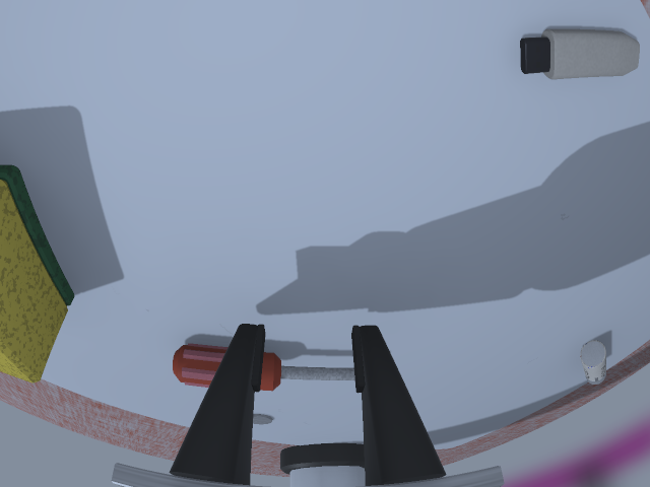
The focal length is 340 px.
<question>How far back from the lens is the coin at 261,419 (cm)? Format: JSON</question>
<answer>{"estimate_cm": 19.9}</answer>
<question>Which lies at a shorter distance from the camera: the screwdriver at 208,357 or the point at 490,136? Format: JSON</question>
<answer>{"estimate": "point at 490,136"}</answer>
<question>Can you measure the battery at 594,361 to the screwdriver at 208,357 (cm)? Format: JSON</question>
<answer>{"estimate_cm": 21.8}</answer>
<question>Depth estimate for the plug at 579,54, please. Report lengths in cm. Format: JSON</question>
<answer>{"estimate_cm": 5.2}</answer>
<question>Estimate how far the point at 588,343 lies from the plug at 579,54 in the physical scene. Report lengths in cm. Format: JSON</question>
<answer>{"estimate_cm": 19.1}</answer>
